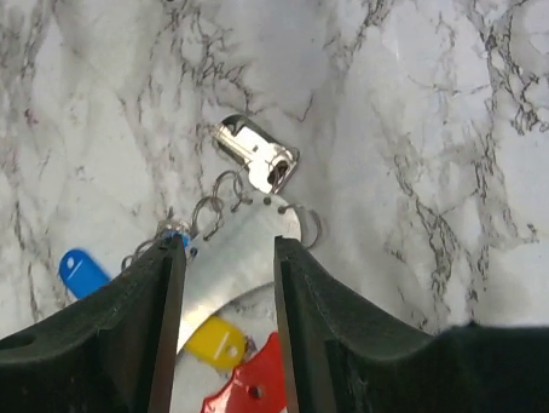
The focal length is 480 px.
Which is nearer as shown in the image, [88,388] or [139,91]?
[88,388]

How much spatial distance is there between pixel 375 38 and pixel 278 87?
5.6 centimetres

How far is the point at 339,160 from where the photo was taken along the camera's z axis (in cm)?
24.2

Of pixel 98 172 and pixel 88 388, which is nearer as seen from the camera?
pixel 88 388

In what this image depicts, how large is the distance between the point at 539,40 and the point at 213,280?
0.644 ft

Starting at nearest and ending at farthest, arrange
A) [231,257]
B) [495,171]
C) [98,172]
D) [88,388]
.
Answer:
[88,388] < [495,171] < [231,257] < [98,172]

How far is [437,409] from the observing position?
0.035m

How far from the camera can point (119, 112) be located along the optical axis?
0.278 meters

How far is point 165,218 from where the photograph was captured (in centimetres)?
26.1

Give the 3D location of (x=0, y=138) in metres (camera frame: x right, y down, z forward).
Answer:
(-0.180, -0.044, 0.298)

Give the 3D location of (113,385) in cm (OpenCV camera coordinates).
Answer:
(-2.6, 2.8, 7.5)

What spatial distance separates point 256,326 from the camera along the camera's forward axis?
0.240 m

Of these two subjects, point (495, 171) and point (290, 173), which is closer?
point (495, 171)

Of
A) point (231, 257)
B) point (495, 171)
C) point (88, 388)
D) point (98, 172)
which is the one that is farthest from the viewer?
point (98, 172)

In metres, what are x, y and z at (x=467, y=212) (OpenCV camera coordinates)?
(0.089, 0.003, 0.224)

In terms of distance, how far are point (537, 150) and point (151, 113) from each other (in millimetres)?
200

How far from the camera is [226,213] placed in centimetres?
25.2

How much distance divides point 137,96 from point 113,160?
4.1 cm

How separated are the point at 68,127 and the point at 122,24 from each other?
7.3 centimetres

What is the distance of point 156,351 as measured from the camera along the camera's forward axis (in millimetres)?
107

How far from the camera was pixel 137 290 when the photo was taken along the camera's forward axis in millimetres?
97

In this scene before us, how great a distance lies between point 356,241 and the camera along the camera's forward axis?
0.769 ft

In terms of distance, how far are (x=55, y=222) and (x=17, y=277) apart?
1.63 inches
